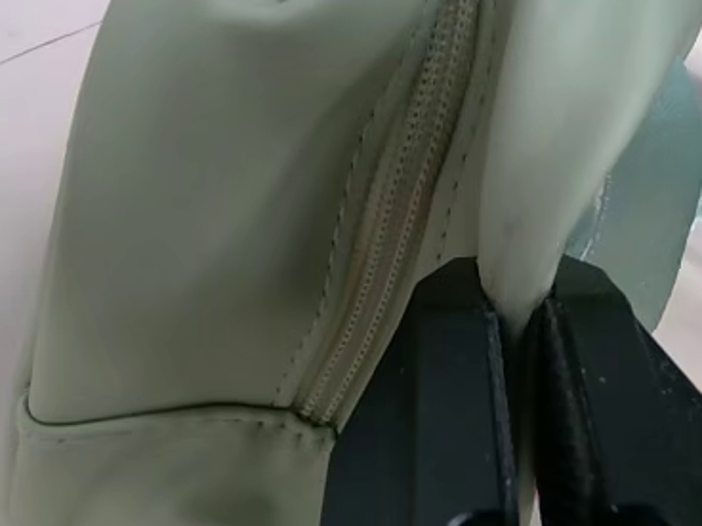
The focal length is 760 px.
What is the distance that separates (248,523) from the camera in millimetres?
128

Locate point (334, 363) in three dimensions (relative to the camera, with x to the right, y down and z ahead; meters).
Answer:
(-0.002, 0.015, 0.112)

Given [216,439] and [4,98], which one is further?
[4,98]

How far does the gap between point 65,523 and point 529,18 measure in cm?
11.4

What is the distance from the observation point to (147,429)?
0.119 metres

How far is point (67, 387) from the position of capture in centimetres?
11.7

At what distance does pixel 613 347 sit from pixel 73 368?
80 mm

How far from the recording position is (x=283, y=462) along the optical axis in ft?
0.390

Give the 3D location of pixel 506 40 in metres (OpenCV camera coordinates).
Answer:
(0.019, -0.028, 0.092)

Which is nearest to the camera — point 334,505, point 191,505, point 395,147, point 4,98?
point 334,505

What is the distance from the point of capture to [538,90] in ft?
0.265

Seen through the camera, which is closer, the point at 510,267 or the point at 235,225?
the point at 510,267

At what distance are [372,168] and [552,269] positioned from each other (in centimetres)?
3.3

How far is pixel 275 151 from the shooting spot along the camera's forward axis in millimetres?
98

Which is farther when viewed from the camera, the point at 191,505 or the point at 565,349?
the point at 191,505

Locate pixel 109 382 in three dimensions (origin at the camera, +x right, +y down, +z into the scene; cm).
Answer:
(-3.5, 1.7, 11.5)

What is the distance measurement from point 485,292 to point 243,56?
0.135 feet

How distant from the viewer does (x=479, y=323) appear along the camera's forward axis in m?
0.072

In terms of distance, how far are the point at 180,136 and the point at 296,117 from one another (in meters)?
0.015

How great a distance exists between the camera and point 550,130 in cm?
7.9

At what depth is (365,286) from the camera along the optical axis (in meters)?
0.107

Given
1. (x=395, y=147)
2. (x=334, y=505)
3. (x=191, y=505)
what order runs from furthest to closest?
(x=191, y=505) > (x=395, y=147) > (x=334, y=505)

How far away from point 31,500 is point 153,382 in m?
0.039
